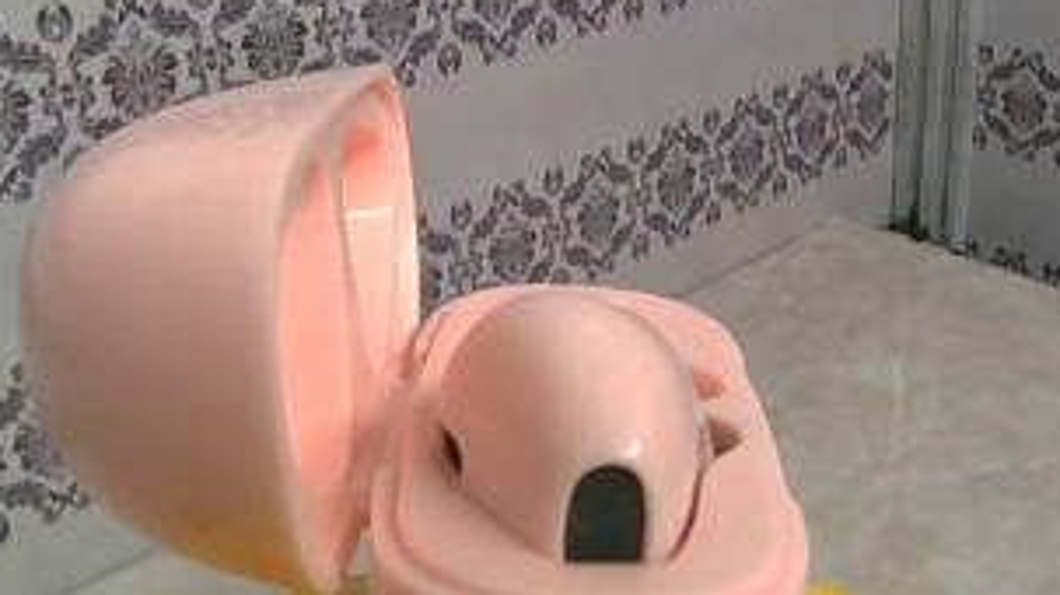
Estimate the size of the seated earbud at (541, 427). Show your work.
Real size: about 1.2 cm
Edges: (439, 427), (697, 427)
Apparent size = 697 - 439 = 258 px
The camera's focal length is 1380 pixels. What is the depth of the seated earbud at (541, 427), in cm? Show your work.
Depth = focal length * real size / apparent size = 1380 * 1.2 / 258 = 6.4 cm
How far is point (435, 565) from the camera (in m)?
0.058
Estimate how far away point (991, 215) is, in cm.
89.1
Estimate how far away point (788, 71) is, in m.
0.806
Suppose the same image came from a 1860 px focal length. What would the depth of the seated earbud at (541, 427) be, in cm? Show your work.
Depth = focal length * real size / apparent size = 1860 * 1.2 / 258 = 8.7 cm
